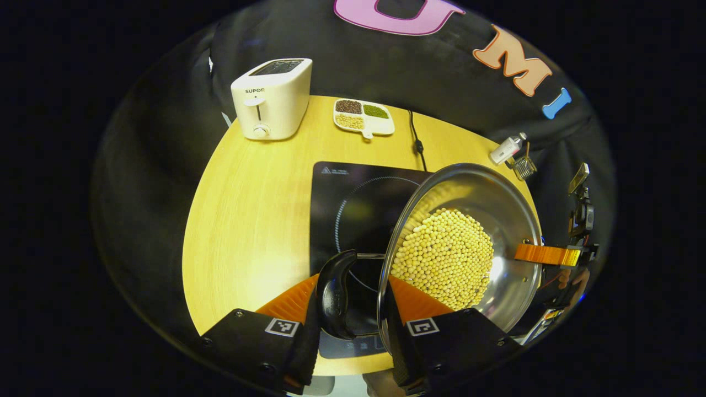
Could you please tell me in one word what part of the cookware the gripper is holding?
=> Handle
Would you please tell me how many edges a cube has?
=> A cube has 12 edges.
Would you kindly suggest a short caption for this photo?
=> Gripper with a pan of yellow beans
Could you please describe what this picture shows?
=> A wide-angle view shows a gripper at the black handle of a metal pan filled with round, pale yellow beans, beside a black cooktop on a wooden table with a white toaster and a divided dish.
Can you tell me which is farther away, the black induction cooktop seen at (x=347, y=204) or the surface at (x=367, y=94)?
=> The surface at (x=367, y=94).
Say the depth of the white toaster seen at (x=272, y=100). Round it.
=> About 17cm.
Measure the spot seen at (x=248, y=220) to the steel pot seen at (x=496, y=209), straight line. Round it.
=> About 37cm.
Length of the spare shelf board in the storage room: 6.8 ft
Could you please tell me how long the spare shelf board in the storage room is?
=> The spare shelf board is 6.8 ft long.
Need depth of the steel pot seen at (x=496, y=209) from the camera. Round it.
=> About 22cm.
